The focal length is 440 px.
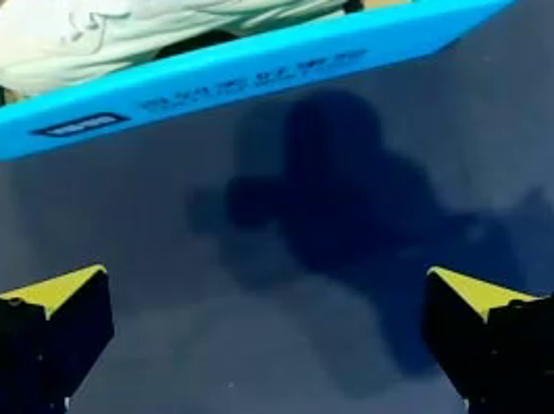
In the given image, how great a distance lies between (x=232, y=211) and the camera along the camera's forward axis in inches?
13.12

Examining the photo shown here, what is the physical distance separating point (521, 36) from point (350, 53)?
0.664ft

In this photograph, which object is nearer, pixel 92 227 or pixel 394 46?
pixel 394 46

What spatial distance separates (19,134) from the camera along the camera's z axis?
0.225 metres

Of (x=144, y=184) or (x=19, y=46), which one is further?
(x=144, y=184)

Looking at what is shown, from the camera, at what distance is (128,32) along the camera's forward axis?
23.1cm

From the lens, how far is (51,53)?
24.1 centimetres

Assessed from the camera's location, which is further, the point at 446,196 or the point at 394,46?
the point at 446,196

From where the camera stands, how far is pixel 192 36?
0.858 feet

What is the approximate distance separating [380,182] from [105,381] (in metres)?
0.291

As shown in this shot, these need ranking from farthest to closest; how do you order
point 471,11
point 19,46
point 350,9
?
point 350,9, point 19,46, point 471,11

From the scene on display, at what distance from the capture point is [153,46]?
9.65 inches

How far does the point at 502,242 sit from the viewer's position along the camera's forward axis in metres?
0.345

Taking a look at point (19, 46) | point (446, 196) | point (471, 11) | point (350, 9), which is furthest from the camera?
point (446, 196)

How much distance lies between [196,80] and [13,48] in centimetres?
14.6

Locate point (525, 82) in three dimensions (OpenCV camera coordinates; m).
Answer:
(0.220, -0.099, 0.329)

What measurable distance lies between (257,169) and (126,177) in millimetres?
102

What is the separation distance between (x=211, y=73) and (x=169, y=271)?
185 mm

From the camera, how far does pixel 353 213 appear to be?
0.336 m

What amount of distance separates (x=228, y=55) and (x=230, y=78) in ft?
0.149

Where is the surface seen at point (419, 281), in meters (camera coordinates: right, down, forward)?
(0.116, 0.065, 0.345)

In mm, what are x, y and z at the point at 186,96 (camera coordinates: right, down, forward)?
(-55, -65, 253)

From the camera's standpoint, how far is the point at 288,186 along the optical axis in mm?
332
